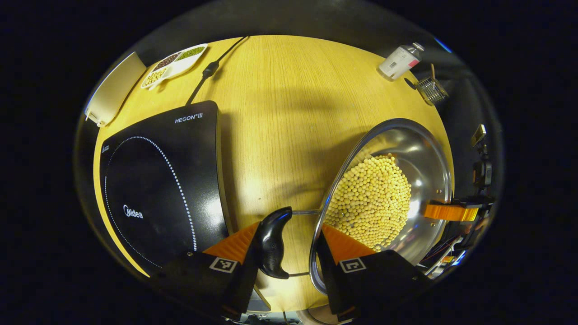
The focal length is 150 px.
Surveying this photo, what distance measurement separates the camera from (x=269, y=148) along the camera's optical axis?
16.6cm

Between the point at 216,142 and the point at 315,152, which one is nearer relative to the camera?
the point at 216,142

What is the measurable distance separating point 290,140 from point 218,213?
0.390 ft

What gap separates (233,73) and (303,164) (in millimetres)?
203

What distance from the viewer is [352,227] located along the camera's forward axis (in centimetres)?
15.9

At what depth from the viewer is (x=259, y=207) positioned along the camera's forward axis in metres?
0.154

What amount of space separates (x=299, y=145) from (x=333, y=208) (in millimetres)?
96

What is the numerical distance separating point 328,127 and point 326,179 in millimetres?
78

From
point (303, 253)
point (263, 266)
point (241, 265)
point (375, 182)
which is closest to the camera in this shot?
point (241, 265)

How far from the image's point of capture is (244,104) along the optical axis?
0.171 meters

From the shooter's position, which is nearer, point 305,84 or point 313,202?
point 313,202

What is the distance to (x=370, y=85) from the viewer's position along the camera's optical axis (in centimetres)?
20.1

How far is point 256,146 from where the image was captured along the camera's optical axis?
165mm

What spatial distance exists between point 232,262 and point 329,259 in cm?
6.3

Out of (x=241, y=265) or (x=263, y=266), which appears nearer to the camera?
(x=241, y=265)

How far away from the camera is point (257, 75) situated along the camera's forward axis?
18.2 cm

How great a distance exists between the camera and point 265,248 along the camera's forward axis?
0.325 feet

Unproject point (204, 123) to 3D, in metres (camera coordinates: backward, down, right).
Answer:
(-0.114, -0.046, -0.080)

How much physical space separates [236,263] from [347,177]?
6.24 inches

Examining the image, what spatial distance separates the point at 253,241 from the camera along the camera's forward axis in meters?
0.101

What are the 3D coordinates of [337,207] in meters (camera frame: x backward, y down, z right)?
(-0.165, 0.059, 0.060)

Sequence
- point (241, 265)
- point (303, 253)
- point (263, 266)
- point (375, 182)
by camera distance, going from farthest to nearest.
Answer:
point (375, 182), point (303, 253), point (263, 266), point (241, 265)

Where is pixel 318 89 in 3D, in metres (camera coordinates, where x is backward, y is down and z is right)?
(-0.187, -0.130, 0.044)
